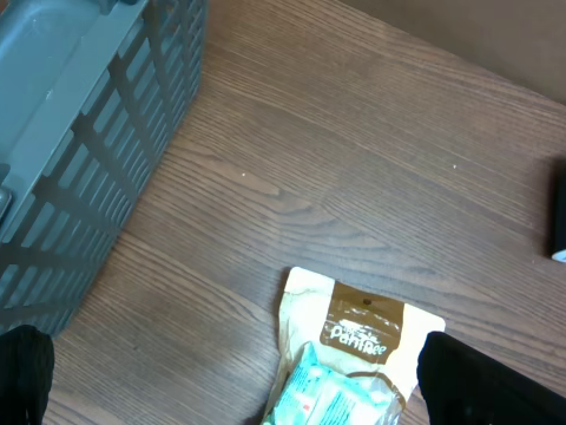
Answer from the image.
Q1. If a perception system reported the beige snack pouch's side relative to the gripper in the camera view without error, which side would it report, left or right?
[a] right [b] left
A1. a

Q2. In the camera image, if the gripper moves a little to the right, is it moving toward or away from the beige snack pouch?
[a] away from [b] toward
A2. b

